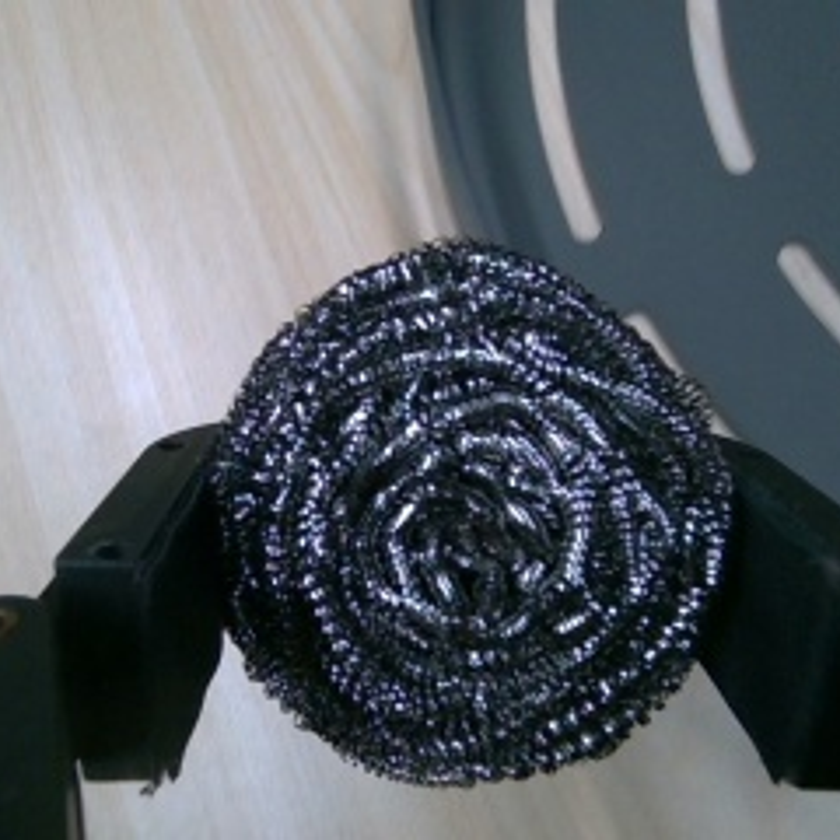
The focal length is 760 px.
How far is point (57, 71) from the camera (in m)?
0.214
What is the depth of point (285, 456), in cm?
6.7
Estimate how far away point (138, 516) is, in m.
0.072
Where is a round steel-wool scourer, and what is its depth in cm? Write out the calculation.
Pixel: (470, 481)
Edges: (267, 346), (660, 700)
Size in the image = sqrt((660 - 267)^2 + (700 - 346)^2) = 529 px
Physical size: about 4.7 cm
Depth = focal length * physical size / size in the image = 760 * 4.7 / 529 = 6.8 cm
